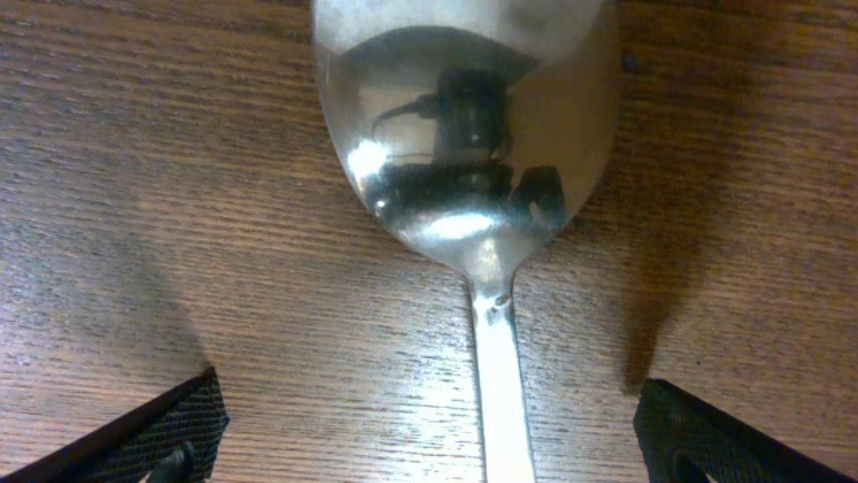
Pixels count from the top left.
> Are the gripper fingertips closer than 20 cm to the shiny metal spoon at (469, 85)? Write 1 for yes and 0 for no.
1
